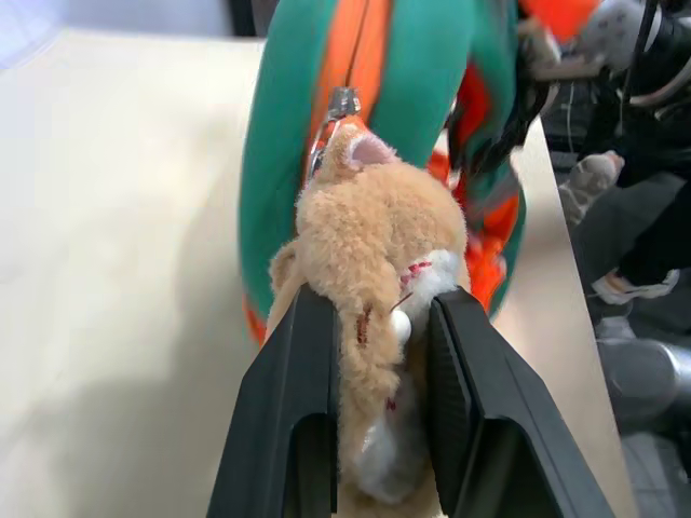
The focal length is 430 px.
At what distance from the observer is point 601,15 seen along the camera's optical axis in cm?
28.6

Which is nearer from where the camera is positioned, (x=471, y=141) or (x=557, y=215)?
(x=471, y=141)

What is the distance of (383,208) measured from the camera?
8.6cm

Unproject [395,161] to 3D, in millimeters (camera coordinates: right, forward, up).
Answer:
(12, 97, 23)

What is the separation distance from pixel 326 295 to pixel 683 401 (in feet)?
1.694

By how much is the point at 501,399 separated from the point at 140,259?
0.396 meters

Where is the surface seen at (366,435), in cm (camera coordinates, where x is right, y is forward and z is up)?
(0.4, 7.2, -3.0)

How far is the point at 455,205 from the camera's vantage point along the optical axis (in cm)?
9.3

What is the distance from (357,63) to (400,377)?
0.119 m

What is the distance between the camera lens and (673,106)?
1.077 ft

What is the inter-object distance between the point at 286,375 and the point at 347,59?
127 mm

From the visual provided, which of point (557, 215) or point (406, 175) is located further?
point (557, 215)

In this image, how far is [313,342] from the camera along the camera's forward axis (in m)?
0.067

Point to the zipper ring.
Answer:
(343, 103)

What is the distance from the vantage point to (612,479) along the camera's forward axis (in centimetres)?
27.9

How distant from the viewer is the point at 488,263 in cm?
30.3

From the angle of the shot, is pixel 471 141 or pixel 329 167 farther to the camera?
pixel 471 141

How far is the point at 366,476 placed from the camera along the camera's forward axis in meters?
0.073
